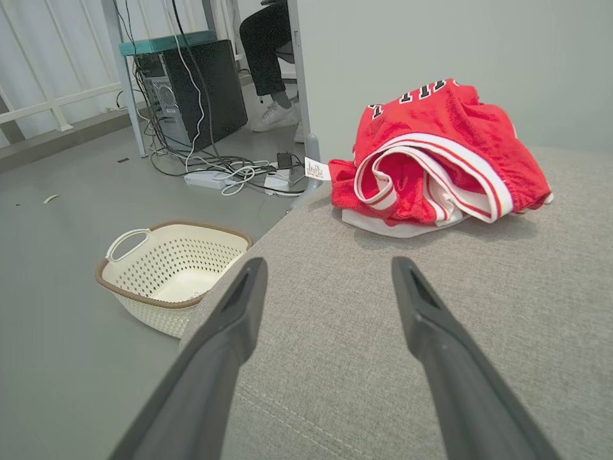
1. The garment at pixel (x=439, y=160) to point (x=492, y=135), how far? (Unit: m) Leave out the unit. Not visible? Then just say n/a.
0.047
